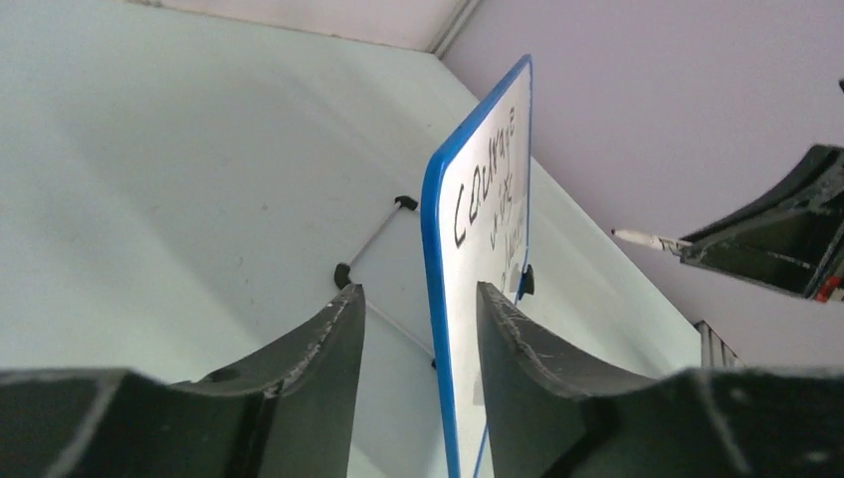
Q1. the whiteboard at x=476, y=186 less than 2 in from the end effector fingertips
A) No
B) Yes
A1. A) No

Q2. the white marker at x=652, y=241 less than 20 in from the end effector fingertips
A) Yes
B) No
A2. A) Yes

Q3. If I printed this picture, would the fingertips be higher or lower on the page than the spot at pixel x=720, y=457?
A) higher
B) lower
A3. A) higher

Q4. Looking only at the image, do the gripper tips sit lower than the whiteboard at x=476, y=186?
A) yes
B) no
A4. A) yes

